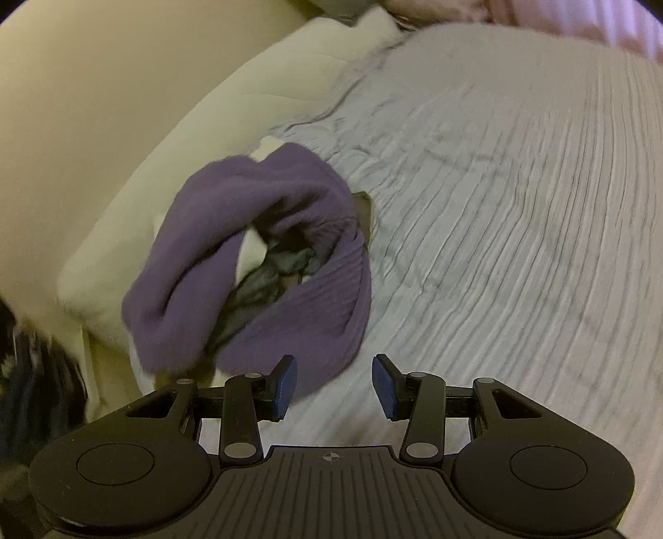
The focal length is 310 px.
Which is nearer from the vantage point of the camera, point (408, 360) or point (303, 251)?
point (408, 360)

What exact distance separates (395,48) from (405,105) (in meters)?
0.418

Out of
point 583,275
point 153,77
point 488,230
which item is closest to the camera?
point 583,275

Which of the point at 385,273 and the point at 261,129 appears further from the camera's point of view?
the point at 261,129

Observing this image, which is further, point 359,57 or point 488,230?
point 359,57

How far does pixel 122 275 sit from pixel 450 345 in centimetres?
77.0

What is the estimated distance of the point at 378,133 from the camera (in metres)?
0.540

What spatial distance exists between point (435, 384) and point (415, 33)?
1.150 meters

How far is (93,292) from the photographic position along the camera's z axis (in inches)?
23.77

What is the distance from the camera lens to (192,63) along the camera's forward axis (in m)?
0.640

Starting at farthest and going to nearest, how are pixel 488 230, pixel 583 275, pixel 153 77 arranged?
pixel 153 77 > pixel 488 230 > pixel 583 275

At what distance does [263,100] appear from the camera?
71.0cm

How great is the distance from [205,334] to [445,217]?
1.145ft

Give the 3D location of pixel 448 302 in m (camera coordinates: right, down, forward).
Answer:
(0.137, 0.024, 0.338)

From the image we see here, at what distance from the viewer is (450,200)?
1.318 ft

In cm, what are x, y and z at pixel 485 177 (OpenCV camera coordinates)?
(22.9, -15.6, 39.7)

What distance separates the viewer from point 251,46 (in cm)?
71.2

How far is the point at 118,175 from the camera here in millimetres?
664

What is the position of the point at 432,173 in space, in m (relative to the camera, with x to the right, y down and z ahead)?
(0.157, -0.168, 0.436)

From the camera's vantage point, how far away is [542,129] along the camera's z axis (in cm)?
38.3

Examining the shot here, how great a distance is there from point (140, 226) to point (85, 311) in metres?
0.272

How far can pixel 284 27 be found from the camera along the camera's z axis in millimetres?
732

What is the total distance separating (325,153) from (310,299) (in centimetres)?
31.4
